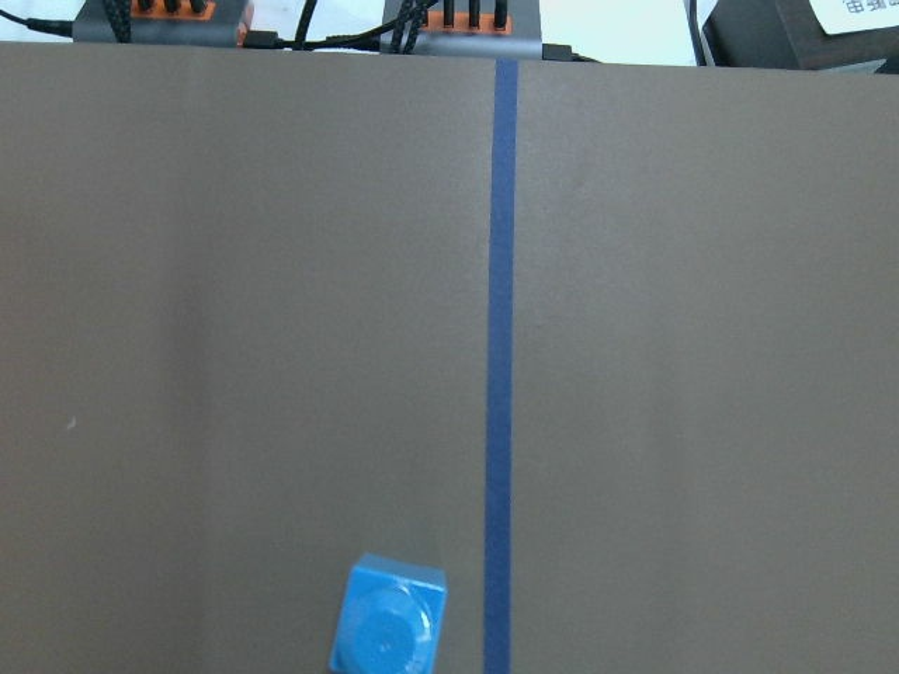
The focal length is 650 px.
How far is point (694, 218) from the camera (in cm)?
27.8
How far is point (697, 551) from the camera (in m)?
0.248
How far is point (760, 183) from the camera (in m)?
0.282
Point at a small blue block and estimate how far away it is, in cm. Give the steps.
Location: (395, 600)
Edge pixels: (341, 611), (439, 632)
Apparent size = sqrt((439 - 341)^2 + (632 - 611)^2) = 100 px
Physical size ≈ 3.1 cm
Distance from the camera = focal length * physical size / apparent size = 650 * 3.1 / 100 = 20.1 cm
